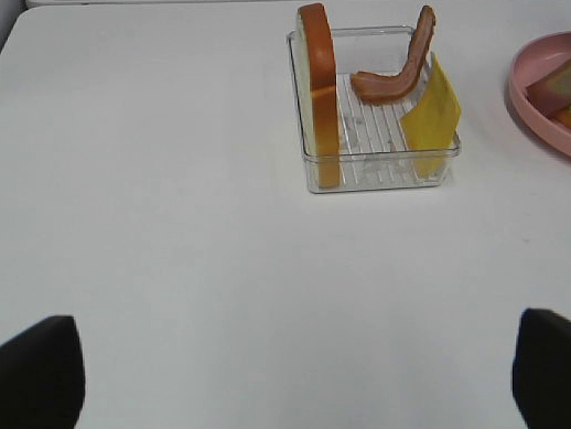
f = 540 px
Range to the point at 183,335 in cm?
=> 39.6 centimetres
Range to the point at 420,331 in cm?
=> 39.8 centimetres
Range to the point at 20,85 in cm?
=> 58.3 centimetres
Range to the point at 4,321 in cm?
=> 40.4 centimetres
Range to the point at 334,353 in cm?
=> 38.7 centimetres
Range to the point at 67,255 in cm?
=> 44.3 centimetres
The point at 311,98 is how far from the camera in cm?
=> 42.0 centimetres
